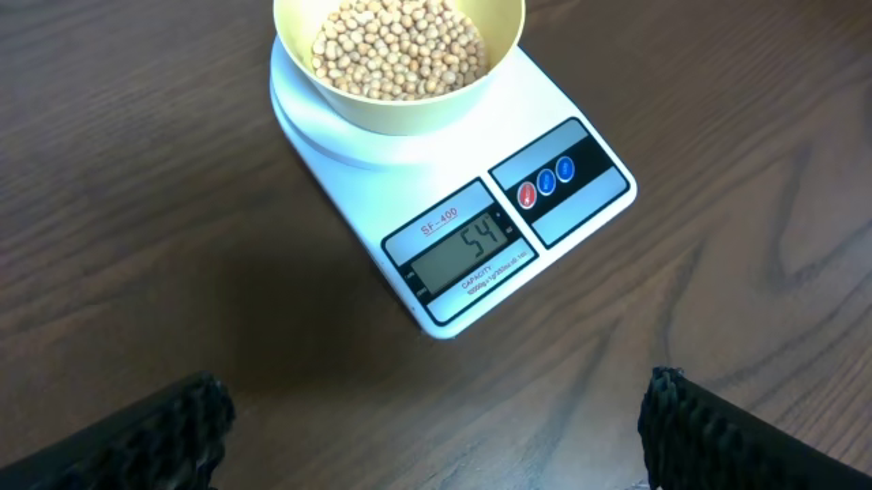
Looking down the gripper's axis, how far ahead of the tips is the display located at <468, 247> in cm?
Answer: Approx. 14.2 cm.
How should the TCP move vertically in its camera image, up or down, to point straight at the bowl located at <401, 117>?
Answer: Shift up, then it points at the bowl.
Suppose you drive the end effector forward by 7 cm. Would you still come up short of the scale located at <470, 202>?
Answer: yes
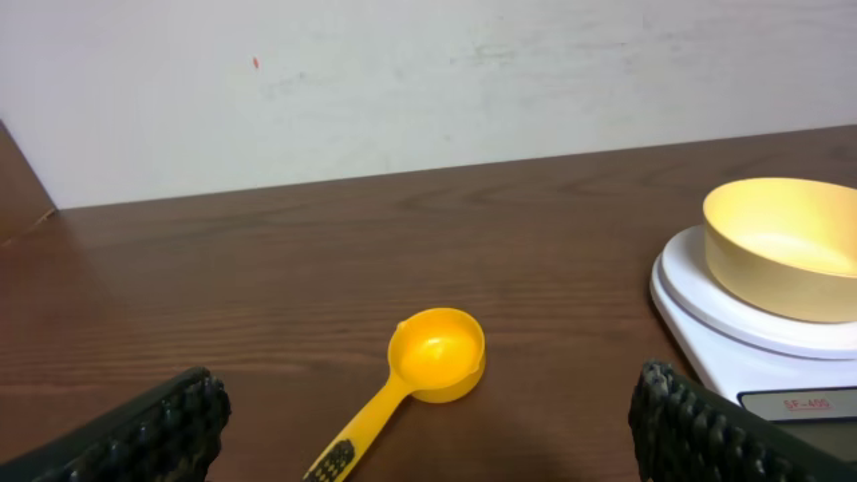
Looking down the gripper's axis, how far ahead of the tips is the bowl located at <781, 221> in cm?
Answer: Approx. 21.3 cm.
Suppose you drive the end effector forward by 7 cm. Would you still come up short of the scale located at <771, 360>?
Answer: yes
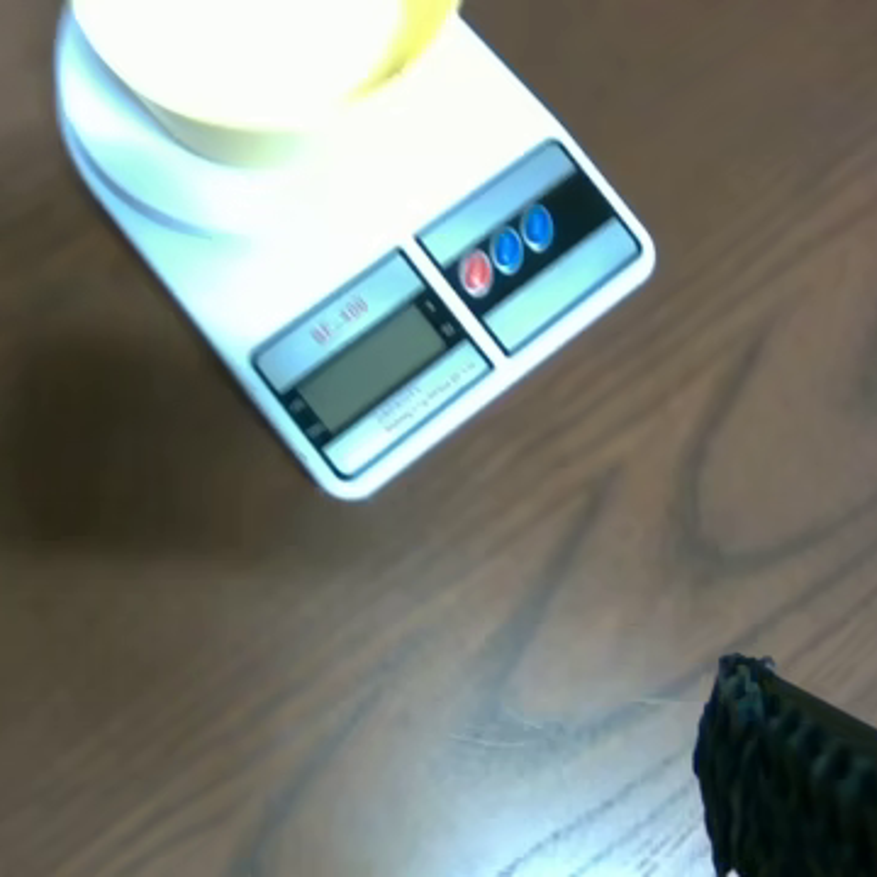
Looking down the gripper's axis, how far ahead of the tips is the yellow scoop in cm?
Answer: Approx. 22.9 cm.
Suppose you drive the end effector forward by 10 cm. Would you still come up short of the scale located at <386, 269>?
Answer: yes
